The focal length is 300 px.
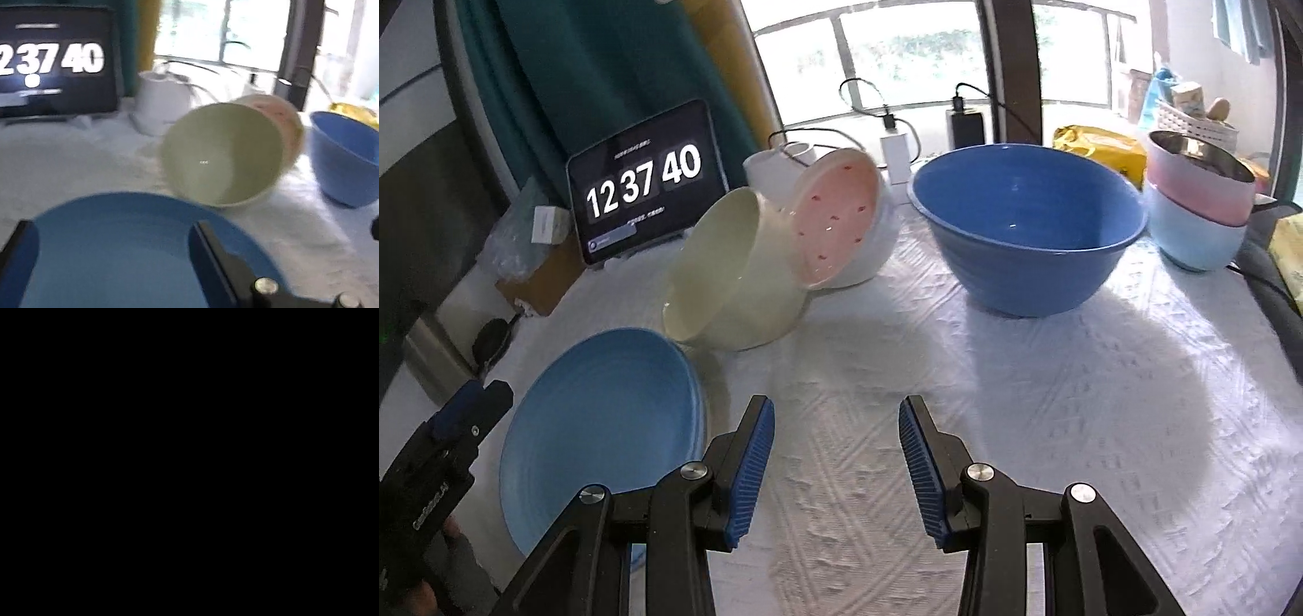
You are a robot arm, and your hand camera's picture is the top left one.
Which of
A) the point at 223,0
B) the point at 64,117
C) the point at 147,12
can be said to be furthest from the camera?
the point at 223,0

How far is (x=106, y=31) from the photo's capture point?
425mm

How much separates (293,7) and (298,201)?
469 mm

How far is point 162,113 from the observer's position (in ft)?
1.491

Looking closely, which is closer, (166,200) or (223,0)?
(166,200)

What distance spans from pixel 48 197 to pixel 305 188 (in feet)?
1.042

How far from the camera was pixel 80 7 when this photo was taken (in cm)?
40.2

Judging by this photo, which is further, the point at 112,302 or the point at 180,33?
the point at 180,33

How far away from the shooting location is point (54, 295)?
0.540 ft

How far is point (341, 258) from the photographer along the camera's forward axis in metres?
0.277

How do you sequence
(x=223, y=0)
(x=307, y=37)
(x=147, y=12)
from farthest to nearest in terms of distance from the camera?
1. (x=223, y=0)
2. (x=307, y=37)
3. (x=147, y=12)

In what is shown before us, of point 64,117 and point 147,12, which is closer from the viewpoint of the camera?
point 64,117

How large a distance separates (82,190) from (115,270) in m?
0.114

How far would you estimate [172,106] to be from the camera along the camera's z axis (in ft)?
1.493

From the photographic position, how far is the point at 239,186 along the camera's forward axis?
311mm

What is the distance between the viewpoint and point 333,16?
81.59 inches

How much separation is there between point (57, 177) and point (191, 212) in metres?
0.155

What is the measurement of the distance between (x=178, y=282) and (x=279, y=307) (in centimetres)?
15.0

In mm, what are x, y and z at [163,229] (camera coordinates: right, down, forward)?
(-19, 59, 232)

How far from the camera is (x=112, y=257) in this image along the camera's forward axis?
0.675ft

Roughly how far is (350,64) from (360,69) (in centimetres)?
12.9

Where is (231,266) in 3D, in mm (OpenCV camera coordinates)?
(15, 35, 91)

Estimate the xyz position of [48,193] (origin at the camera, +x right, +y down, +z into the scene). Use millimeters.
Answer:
(-135, 40, 269)
